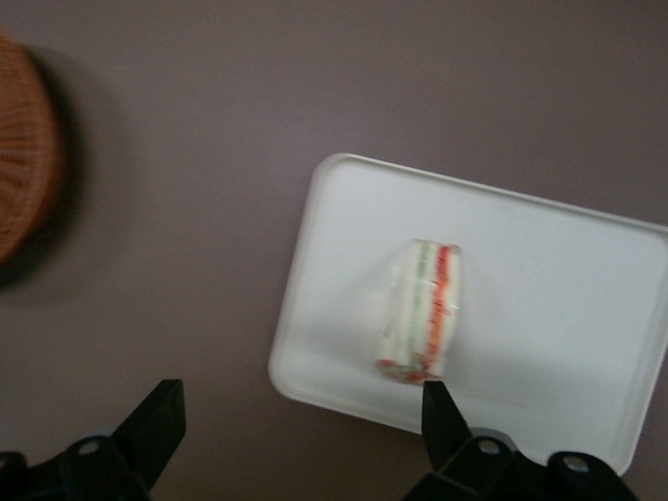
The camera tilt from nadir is 6 degrees.
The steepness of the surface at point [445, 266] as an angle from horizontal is 48 degrees.
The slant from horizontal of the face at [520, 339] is 0 degrees.
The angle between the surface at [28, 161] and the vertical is 87 degrees.
